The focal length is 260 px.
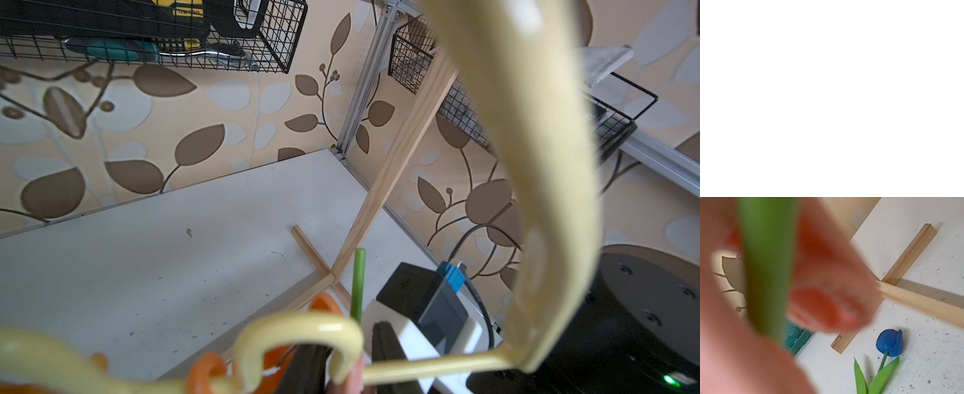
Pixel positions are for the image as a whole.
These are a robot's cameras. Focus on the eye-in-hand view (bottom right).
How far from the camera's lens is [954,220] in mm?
530

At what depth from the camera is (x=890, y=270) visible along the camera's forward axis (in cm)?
53.5

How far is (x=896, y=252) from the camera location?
0.585 m

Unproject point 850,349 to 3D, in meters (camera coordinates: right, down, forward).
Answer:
(0.030, 0.098, 0.511)

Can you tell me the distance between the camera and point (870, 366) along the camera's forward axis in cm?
45.7

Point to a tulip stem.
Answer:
(765, 224)

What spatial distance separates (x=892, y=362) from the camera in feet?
1.362

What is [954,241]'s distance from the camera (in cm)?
49.9

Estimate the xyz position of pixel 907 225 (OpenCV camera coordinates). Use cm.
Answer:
(14.0, -12.9, 61.0)

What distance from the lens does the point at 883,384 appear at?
41.2 centimetres

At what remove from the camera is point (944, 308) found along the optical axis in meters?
0.386
